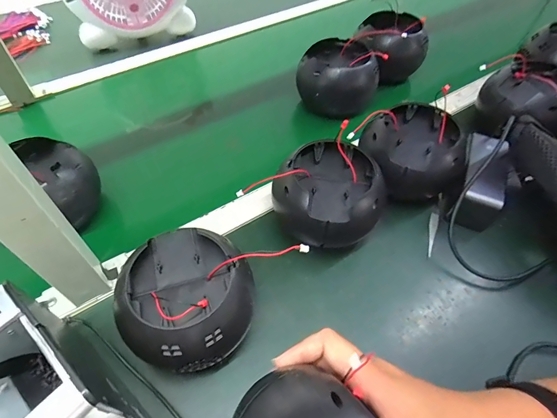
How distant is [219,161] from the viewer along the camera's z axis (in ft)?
3.38

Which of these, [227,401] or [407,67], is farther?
[407,67]

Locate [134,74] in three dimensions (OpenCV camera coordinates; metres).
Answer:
(-0.348, -0.324, 0.796)

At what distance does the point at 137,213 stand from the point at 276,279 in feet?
2.34

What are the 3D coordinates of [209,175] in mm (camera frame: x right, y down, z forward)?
(-217, -103, 1041)

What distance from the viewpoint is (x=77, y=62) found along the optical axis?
697 millimetres

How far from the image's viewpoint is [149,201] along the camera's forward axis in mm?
996

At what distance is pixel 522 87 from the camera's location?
0.50 meters

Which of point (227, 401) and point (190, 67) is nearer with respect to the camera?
point (227, 401)

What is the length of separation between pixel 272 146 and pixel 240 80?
20.1 cm

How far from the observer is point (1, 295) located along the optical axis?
220mm

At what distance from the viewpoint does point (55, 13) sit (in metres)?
0.77

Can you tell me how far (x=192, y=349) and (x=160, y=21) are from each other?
68.4 centimetres

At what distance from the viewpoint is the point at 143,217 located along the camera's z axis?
990 mm

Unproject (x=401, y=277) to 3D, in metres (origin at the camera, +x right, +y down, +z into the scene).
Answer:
(0.145, 0.081, 0.414)

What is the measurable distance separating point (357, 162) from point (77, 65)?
0.64m

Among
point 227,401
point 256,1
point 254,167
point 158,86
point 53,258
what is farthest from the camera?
point 256,1

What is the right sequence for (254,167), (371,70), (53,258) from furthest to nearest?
(254,167) > (371,70) > (53,258)

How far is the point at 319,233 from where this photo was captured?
1.250ft

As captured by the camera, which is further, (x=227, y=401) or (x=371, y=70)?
(x=371, y=70)

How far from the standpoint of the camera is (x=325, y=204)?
1.234 feet

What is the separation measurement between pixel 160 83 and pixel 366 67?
0.55 meters

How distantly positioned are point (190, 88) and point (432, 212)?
0.68 meters
